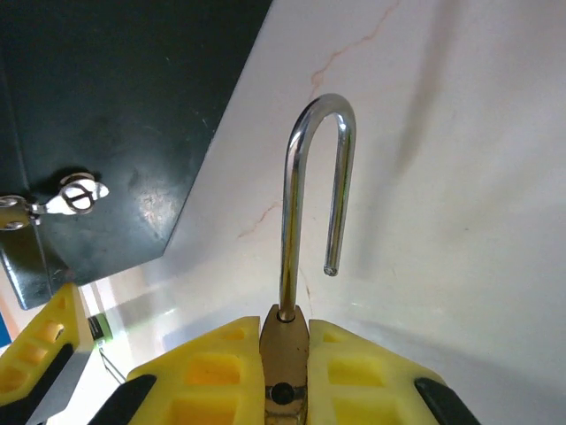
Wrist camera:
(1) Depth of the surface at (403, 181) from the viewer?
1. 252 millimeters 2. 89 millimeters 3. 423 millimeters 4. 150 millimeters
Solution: 2.
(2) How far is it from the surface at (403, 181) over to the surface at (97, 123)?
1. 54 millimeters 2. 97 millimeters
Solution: 2.
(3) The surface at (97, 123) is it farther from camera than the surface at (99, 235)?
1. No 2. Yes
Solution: 1.
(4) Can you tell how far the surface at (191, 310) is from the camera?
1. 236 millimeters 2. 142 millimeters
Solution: 1.
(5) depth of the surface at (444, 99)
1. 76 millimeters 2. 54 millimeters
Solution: 1.
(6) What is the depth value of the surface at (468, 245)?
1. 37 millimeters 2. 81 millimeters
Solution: 2.
